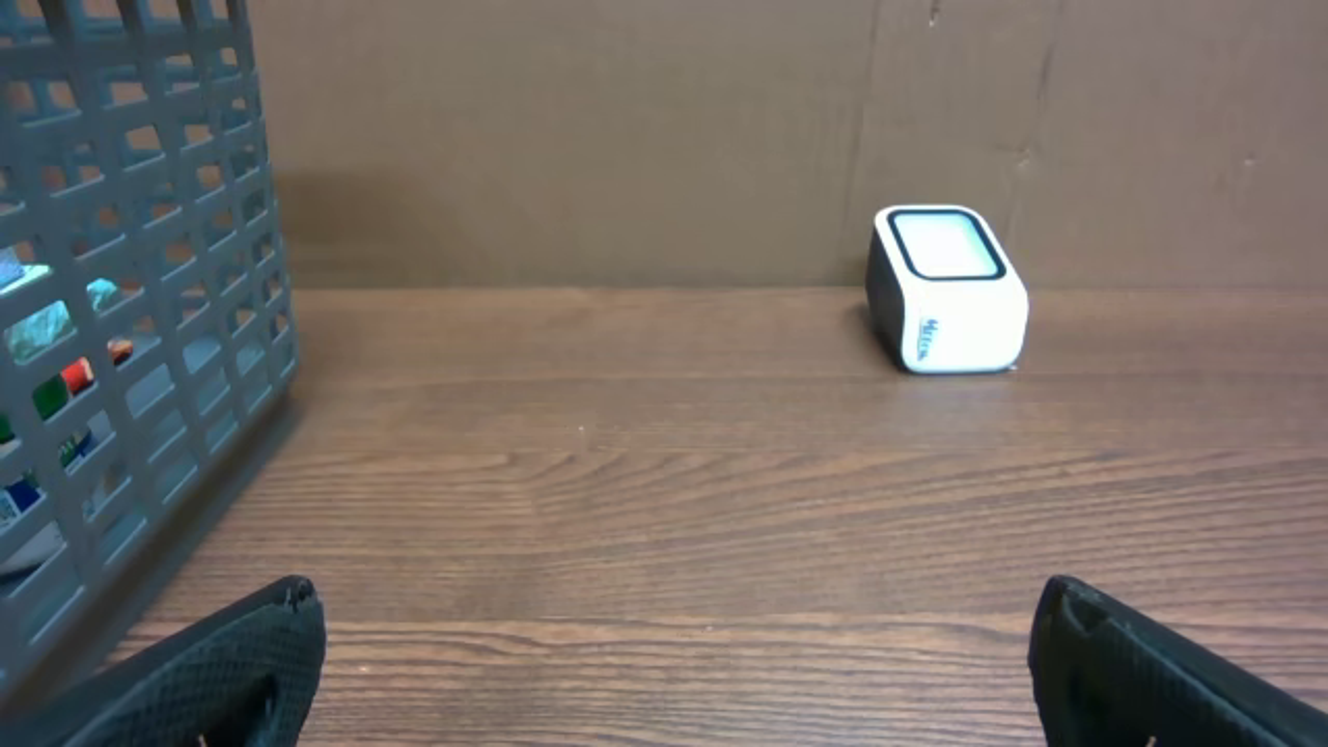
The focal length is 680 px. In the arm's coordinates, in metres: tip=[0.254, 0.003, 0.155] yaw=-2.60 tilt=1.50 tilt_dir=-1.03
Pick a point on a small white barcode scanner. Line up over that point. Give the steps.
Small white barcode scanner: pixel (947, 297)
Going straight down, the gripper lands: below the image
Error right in the image: about 0.195 m
Error up in the image: about 0.360 m
Image right, in the arm's axes = (cos(yaw), sin(yaw)) = (cos(-2.60), sin(-2.60)) = (-0.857, -0.516)
Image up, in the arm's axes = (-sin(yaw), cos(yaw)) = (0.516, -0.857)
Move = error right * image right + error up * image up = 0.195 * (-0.857, -0.516) + 0.360 * (0.516, -0.857) = (0.019, -0.409) m
Goal = tip + move = (0.254, 0.003) + (0.019, -0.409) = (0.273, -0.406) m
Distance to move = sqrt(0.019^2 + (-0.409)^2) = 0.409 m
Lined up to begin with (within 0.02 m)? 0.409 >= 0.02, so no
